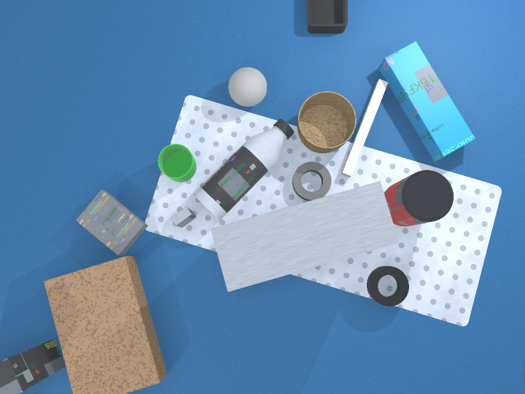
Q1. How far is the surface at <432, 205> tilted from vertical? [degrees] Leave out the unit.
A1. 90

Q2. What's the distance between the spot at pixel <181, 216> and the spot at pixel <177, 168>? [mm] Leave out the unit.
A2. 95

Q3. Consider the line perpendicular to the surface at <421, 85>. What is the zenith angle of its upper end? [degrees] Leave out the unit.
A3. 0

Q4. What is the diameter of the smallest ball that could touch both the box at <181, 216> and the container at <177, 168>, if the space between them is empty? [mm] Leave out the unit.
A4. 42

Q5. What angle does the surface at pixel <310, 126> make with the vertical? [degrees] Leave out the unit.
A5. 90

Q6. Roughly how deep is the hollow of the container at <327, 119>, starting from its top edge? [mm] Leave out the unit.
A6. 54

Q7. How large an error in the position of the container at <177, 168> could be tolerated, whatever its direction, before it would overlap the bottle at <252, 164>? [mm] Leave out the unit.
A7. 23

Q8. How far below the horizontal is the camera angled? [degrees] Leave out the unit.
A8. 84

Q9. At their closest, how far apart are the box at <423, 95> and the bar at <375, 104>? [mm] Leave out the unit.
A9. 5

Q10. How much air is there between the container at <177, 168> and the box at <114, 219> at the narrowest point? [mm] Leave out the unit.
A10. 73

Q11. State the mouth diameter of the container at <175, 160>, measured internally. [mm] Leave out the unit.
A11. 47

